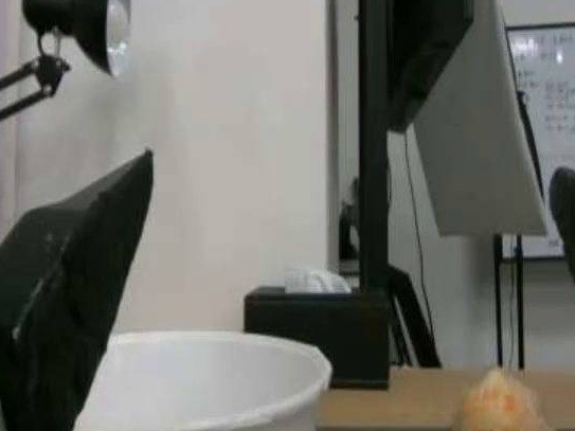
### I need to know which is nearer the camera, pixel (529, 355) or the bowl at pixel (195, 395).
The bowl at pixel (195, 395) is the nearer one.

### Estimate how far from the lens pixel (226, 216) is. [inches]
34 in or so.

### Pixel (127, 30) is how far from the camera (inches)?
Pixel (127, 30) sits about 30 in away.

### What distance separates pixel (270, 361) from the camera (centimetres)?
Depth: 44 cm.

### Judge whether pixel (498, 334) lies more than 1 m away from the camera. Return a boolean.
True

